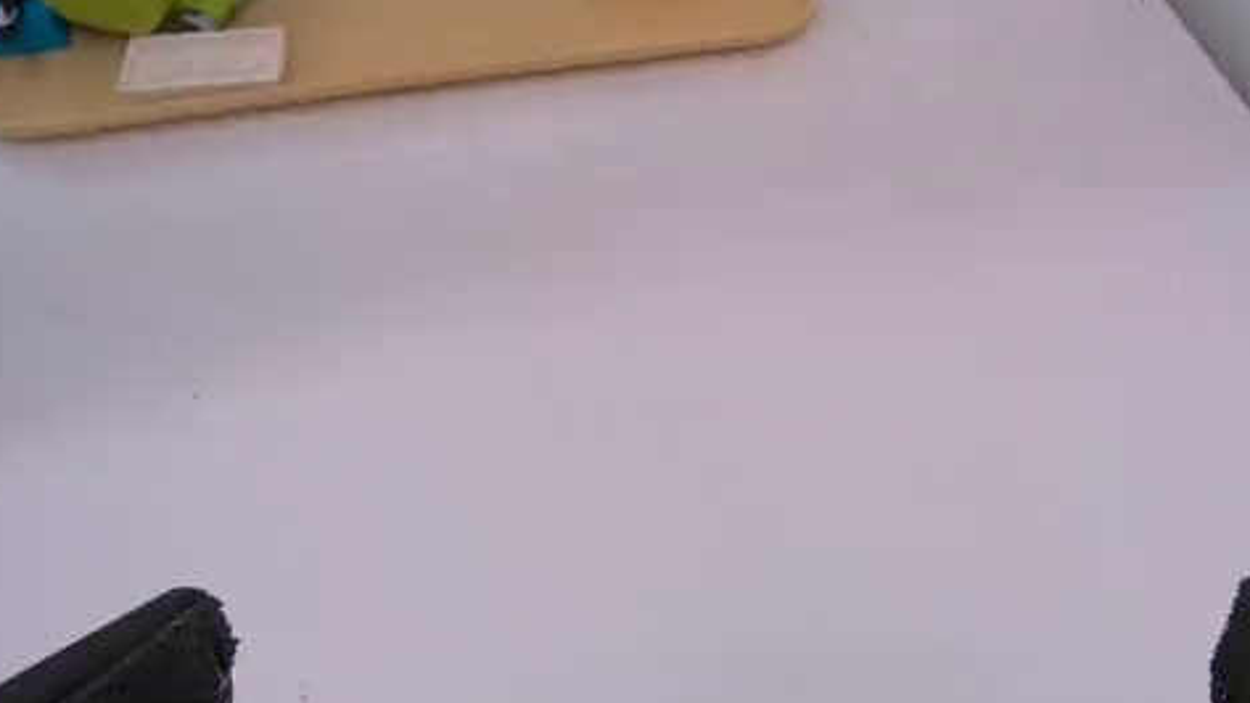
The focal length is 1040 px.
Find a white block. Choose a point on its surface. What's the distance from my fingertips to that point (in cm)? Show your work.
Where the fingertips would meet: pixel (732, 643), depth ≈ 9.5 cm
White block: pixel (188, 59), depth ≈ 44.0 cm
Ahead = object depth - fingertip depth = 44.0 - 9.5 = 34.5 cm
Right of the fingertips ≈ -23.0 cm
Down from the fingertips ≈ -12.2 cm
Total distance = sqrt(ahead^2 + right^2 + down^2) = sqrt(34.5^2 + (-23.0)^2 + (-12.2)^2) = 43.2 cm
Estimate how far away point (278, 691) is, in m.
0.316
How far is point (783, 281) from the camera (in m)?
0.416
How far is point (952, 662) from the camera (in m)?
0.335
